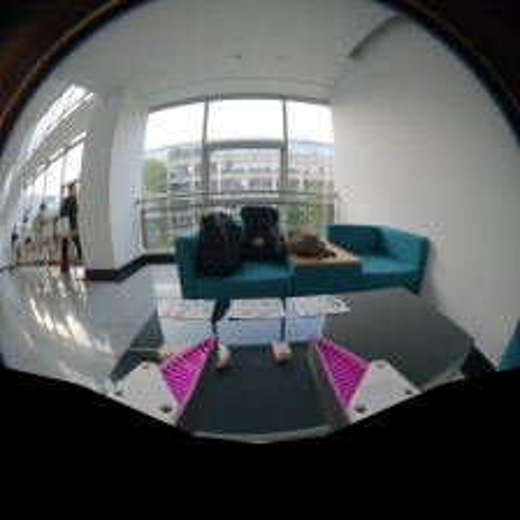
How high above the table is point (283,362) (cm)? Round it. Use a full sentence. Relative to the table, the height of point (283,362) is 0 centimeters.
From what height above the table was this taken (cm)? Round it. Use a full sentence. The lens's height over the table is 40 centimeters.
